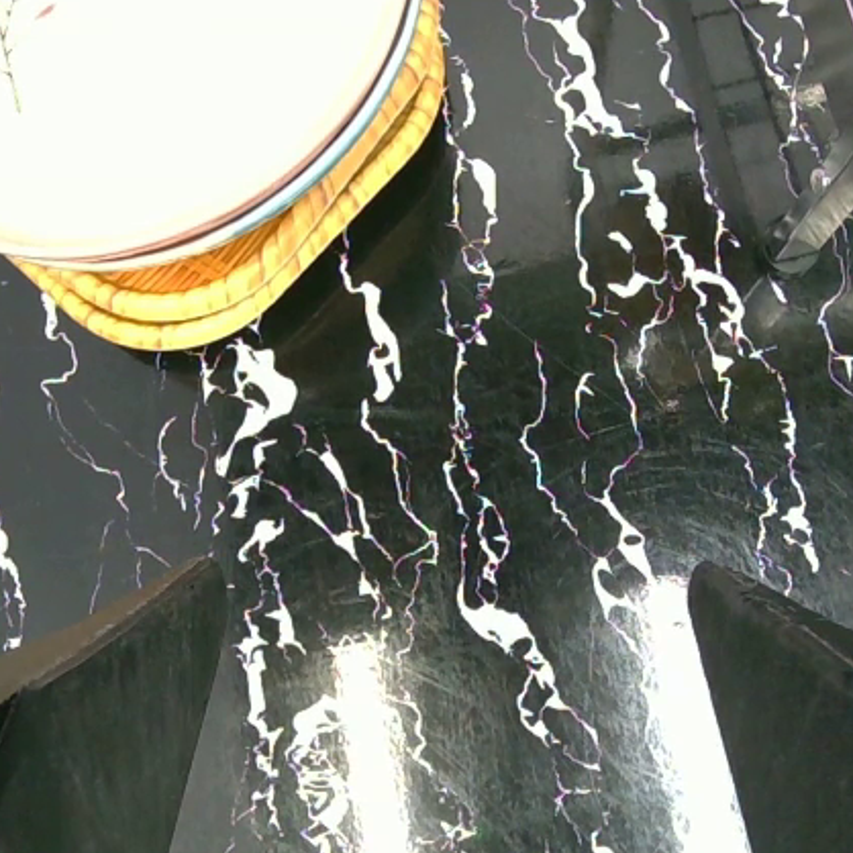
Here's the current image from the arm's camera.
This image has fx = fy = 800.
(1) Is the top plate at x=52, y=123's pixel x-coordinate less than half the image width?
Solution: yes
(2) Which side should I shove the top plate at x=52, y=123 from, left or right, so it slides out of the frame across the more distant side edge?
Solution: left
